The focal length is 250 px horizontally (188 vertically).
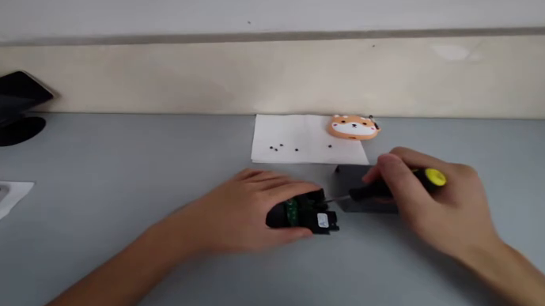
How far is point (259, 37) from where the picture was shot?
288 millimetres

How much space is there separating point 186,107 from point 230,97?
9.0cm

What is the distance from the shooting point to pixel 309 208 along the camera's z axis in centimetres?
32.8

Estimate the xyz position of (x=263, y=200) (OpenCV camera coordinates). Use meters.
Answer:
(-0.010, 0.061, 0.266)

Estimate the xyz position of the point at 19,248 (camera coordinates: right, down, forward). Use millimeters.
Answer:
(-309, 153, 300)

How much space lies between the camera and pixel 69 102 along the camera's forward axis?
1.304 feet

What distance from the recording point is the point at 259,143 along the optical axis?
394mm

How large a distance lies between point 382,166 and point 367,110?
9.42 inches

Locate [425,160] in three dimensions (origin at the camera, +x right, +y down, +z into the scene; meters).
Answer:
(0.120, 0.005, 0.218)

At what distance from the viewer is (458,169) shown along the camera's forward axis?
215mm

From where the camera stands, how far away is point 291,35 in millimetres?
287

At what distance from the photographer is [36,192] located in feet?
1.119

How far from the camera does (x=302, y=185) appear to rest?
300 millimetres

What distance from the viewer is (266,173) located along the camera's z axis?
1.024ft
